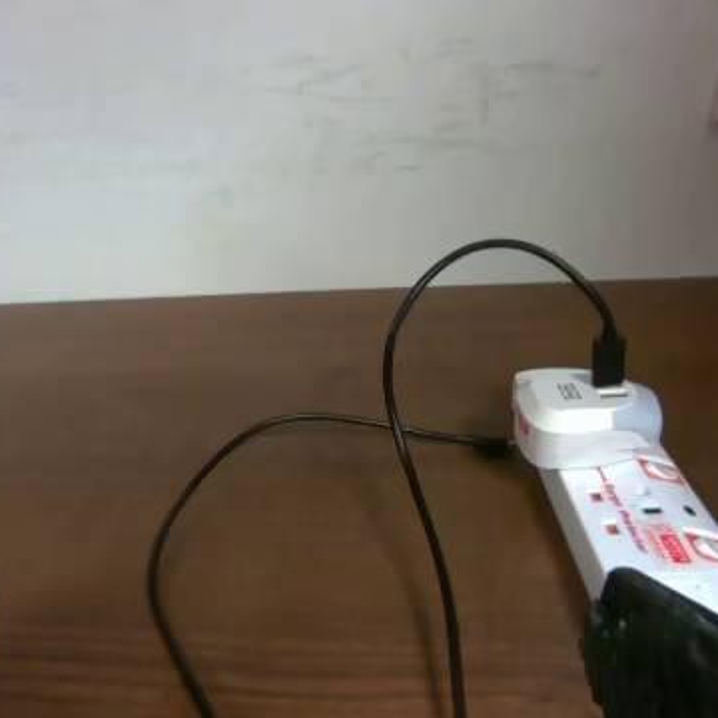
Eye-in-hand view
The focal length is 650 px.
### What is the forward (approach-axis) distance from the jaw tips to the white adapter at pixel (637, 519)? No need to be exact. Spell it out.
one hundred seventy-three millimetres

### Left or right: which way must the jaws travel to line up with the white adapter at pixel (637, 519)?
right

